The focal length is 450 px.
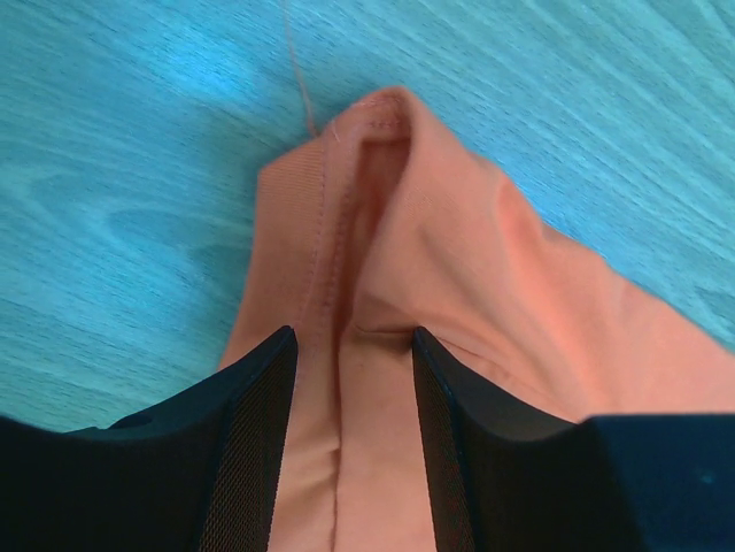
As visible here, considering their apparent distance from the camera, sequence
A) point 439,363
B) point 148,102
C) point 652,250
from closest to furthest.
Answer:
point 439,363 < point 148,102 < point 652,250

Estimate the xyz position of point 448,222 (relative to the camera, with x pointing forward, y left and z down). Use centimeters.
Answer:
(14.6, -2.5, -2.0)

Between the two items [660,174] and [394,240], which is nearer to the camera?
[394,240]

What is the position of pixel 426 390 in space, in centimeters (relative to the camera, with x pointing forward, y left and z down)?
(11.8, -1.5, 2.8)

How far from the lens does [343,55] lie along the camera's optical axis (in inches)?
5.34

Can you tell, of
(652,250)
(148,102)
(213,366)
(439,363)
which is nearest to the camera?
(439,363)

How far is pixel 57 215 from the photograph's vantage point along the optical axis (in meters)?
0.13

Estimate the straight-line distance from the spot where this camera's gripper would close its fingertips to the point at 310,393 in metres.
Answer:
0.03

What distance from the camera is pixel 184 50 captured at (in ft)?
0.41

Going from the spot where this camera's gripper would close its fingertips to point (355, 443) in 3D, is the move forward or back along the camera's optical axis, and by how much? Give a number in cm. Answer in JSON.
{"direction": "forward", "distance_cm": 2.1}

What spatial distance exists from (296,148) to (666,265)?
15.7 cm

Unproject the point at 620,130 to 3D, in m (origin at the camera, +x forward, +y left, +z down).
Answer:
(0.163, -0.091, -0.056)

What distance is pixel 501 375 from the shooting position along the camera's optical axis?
6.80 inches

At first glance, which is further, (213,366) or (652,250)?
(652,250)

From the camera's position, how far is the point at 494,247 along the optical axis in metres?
0.15

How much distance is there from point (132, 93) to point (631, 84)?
0.17 metres

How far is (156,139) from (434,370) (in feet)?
0.34

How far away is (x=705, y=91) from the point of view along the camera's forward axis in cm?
16.5

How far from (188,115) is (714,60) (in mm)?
184

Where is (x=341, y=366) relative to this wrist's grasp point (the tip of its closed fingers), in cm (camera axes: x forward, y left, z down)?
(1.0, 0.4, 1.3)

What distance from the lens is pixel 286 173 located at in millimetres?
140

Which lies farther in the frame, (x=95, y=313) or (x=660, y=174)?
(x=660, y=174)

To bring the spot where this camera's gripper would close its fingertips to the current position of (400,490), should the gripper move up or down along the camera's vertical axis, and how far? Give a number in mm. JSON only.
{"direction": "down", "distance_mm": 69}

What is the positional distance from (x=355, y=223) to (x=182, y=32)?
0.07m

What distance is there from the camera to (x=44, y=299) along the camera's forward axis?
13.9 cm

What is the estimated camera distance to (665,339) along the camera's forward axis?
0.625 feet

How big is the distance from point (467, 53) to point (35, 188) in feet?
0.45
